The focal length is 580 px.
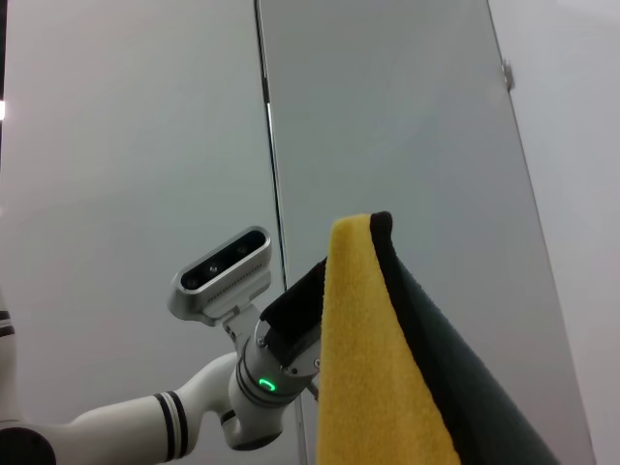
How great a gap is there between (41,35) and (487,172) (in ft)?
2.328

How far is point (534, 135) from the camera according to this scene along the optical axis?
0.921 m

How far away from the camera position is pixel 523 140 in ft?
3.112

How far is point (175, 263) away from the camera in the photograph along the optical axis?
80.4cm

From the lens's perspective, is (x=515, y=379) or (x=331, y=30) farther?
(x=331, y=30)

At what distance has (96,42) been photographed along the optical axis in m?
0.892

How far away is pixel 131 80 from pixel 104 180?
16.4 cm

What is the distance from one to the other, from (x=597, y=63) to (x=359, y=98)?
334 mm

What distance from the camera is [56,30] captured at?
2.920ft

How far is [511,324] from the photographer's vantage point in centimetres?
85.1

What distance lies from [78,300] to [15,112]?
294 mm

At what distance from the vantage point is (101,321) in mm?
767

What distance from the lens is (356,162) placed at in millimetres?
891

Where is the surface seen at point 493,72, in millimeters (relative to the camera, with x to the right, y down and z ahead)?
(294, -269, 980)

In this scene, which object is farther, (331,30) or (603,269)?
(331,30)

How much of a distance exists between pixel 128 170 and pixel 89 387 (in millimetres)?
300

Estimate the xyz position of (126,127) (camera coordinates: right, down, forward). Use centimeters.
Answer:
(-27.6, -15.5, 85.6)

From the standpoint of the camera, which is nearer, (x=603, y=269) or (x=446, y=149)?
(x=603, y=269)

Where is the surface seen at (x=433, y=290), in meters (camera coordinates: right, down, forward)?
(0.168, 0.080, 0.846)

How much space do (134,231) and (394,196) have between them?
38.0 cm

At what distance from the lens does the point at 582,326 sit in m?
0.836
